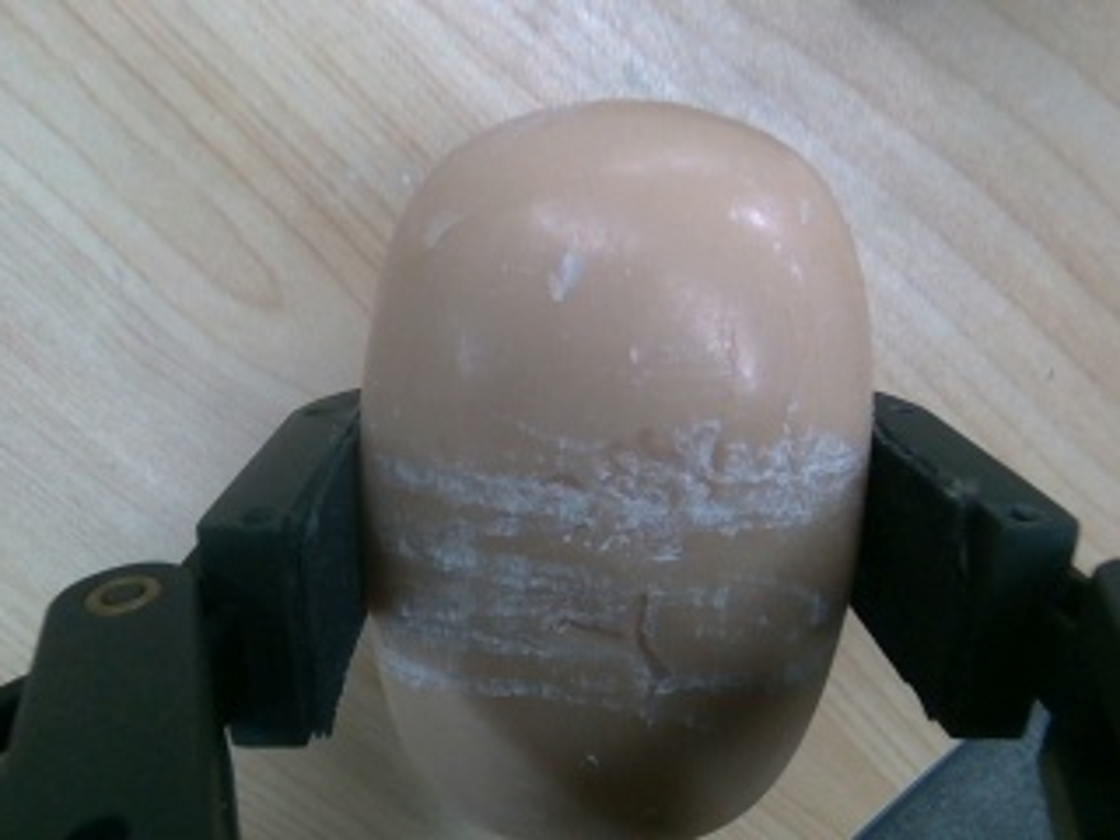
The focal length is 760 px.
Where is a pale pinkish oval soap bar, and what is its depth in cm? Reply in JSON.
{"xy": [614, 456], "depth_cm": 7.4}
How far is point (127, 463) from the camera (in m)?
0.125
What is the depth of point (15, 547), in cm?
12.7
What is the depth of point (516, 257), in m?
0.072
